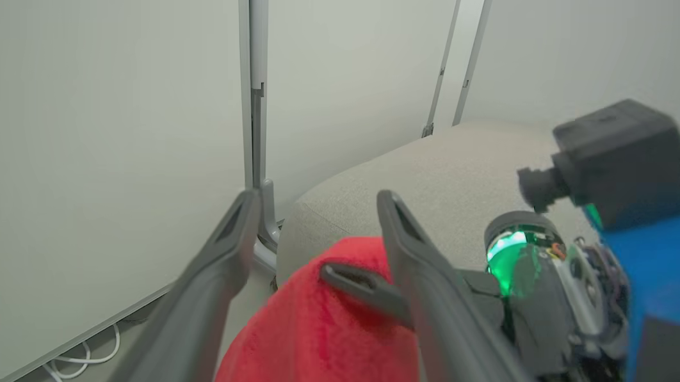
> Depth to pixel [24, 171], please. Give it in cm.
41.7 cm
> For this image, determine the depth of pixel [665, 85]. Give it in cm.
102.1 cm
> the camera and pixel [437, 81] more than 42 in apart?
yes
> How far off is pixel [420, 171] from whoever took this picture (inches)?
26.2 in
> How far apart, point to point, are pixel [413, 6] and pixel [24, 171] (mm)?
1166 mm
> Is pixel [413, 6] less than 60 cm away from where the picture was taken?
no
